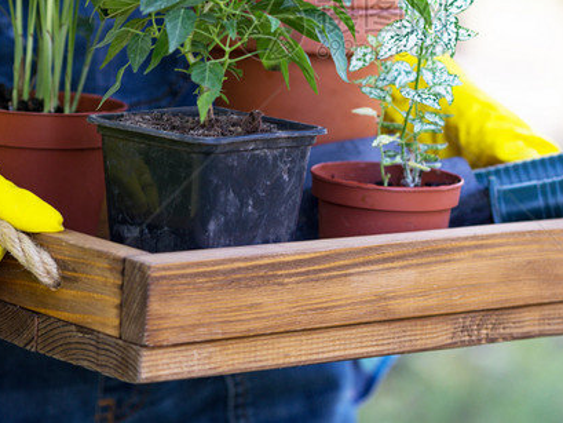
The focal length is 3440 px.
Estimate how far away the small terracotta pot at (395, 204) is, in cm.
193.5
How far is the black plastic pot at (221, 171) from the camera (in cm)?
186.5
